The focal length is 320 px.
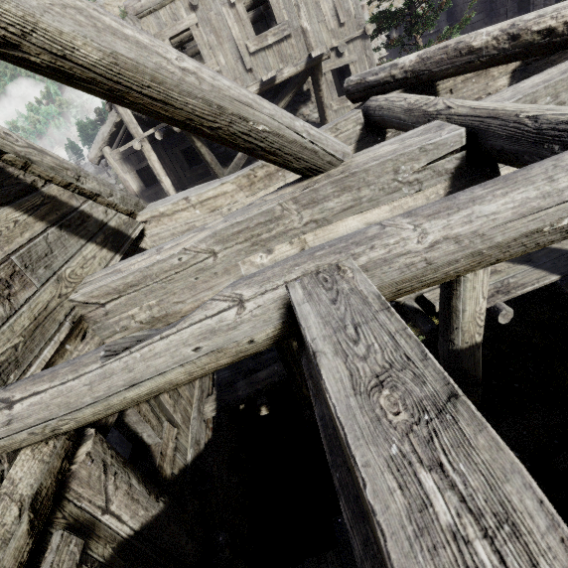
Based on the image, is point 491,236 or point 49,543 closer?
point 491,236

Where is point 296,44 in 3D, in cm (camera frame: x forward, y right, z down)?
(968, 37, -712)

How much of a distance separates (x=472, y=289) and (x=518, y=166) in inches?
70.8

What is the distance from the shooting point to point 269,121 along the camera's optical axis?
2.58m

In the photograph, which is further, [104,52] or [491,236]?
[104,52]

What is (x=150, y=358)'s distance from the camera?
1773 mm

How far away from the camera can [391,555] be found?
73 cm

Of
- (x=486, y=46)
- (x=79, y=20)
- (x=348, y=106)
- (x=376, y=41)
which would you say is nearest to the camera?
(x=79, y=20)

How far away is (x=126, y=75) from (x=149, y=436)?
3882 millimetres

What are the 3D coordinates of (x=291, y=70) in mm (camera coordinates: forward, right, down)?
(9869, 230, -6493)

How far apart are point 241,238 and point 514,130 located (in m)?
2.38

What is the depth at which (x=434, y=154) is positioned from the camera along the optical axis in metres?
2.90

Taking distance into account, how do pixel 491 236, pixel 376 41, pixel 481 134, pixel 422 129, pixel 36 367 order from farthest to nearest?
pixel 376 41
pixel 422 129
pixel 481 134
pixel 36 367
pixel 491 236

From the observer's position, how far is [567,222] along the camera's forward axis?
160cm

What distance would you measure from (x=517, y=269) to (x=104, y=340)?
242 inches

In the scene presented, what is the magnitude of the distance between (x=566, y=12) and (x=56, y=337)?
607cm

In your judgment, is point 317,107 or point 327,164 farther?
point 317,107

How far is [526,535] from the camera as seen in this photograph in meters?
0.66

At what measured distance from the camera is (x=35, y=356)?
262 centimetres

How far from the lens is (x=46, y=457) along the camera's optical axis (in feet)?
7.31

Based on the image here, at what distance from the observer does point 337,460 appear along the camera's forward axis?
1368mm

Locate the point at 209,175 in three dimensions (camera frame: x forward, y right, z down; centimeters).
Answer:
(1583, -368, -531)

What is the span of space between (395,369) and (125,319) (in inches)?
122
